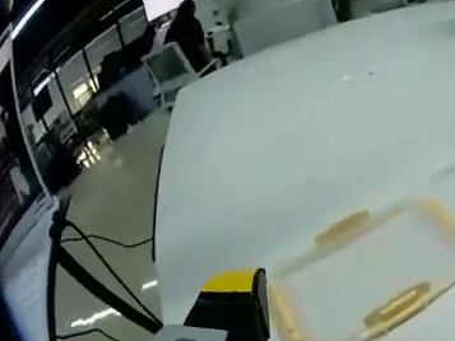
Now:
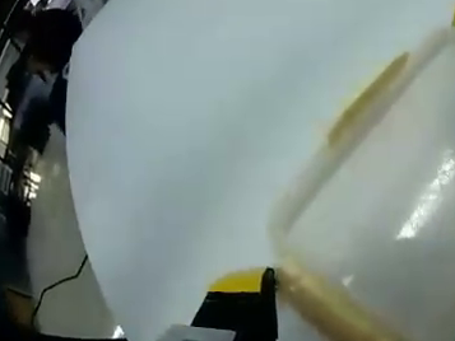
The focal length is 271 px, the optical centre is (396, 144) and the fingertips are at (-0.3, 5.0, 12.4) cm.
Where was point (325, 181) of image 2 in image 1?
[309, 263]
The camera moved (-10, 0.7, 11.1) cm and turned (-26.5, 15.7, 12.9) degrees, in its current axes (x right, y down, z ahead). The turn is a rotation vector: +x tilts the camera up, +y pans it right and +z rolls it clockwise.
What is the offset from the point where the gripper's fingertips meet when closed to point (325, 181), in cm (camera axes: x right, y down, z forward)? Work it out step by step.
Match in image 1: (309, 263)
Lens distortion: large, but it has little effect on this depth
Without the rotation = (309, 263) rotated by (26.5, -15.7, -12.9) degrees = (248, 161)
Disparity in x = 248 - 325 = -77 px
Pixels from centre = 248 - 396 = -148 px
Depth = (focal length * move right - pixels from centre * move ahead) / disparity = (271 * (-10) - (-148) * 11.1) / (-77) = (-2710 - (-1642.8)) / (-77) = -1067.2 / (-77) = 13.9 cm
Right of the camera = (x - centre x) * depth / focal length = (325 - 396) * 13.9 / 271 = -3.6 cm
Down from the camera = (y - centre y) * depth / focal length = (181 - 144) * 13.9 / 271 = 1.9 cm
From the fingertips = (right, down, depth) - fingertips = (-3.6, 1.9, 13.9) - (-0.3, 5.0, 12.4) = (-3.3, -3.1, 1.5) cm
Between the fingers? no
